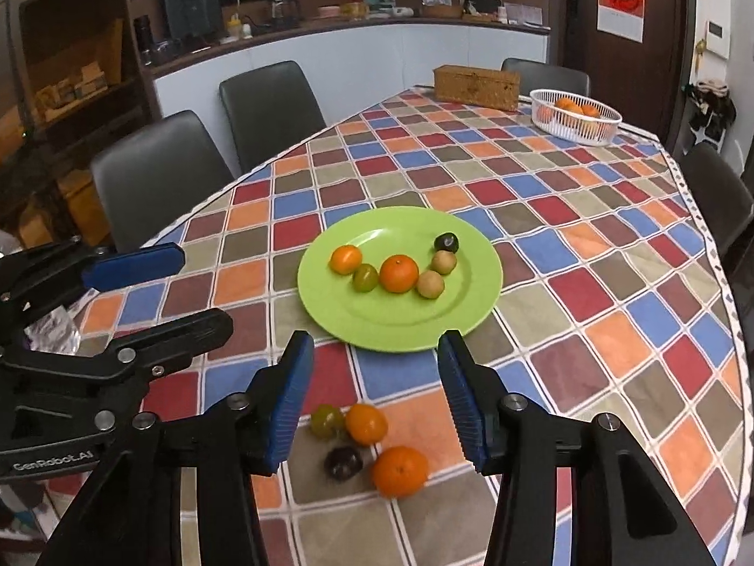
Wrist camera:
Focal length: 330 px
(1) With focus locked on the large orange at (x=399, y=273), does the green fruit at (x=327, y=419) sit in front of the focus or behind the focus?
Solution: in front of the focus
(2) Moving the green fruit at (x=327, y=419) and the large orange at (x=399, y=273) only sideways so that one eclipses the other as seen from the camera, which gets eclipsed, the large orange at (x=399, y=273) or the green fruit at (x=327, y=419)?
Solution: the large orange
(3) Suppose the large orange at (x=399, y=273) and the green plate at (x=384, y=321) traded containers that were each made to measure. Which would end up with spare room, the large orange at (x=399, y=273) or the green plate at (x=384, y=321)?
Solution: the large orange
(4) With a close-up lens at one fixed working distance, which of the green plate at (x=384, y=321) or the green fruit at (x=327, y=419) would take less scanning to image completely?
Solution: the green fruit
